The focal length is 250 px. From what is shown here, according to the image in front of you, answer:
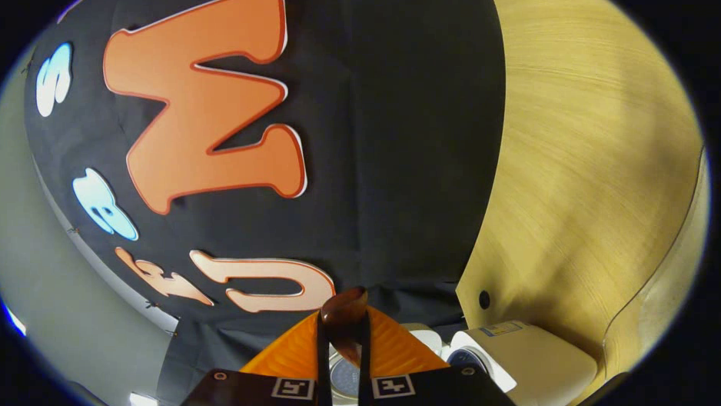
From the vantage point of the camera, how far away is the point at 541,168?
0.342 metres

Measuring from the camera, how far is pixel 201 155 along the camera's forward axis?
0.976ft

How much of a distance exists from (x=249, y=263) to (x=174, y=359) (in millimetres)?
910

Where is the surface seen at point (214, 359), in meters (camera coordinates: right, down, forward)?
(-0.592, 0.756, 0.690)

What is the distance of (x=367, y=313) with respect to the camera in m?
0.125

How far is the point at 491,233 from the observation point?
492 mm

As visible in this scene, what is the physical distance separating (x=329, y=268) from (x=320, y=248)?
7.2 centimetres

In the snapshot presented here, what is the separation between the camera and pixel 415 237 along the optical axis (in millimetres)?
477

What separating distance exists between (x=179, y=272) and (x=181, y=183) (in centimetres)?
34.3

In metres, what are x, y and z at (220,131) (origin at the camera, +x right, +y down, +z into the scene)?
(-0.190, -0.113, 0.284)

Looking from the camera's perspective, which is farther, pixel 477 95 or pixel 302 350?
pixel 477 95

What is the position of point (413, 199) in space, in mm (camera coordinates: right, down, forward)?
(92, -7, 418)

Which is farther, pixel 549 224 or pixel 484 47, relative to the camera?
pixel 549 224

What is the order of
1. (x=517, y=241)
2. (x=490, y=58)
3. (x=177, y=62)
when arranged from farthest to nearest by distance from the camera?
(x=517, y=241), (x=490, y=58), (x=177, y=62)

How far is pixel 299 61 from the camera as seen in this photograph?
0.841ft

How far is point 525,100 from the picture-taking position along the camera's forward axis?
330 mm

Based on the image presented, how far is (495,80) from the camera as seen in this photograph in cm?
32.4

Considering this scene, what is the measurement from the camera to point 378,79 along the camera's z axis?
29.4 centimetres

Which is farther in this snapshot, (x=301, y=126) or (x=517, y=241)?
(x=517, y=241)

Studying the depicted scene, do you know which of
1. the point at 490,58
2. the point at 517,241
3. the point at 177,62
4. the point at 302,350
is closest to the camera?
the point at 302,350

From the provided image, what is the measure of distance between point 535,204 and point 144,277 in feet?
3.477

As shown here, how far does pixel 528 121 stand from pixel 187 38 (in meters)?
0.555

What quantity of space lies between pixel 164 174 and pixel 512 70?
64.3 cm
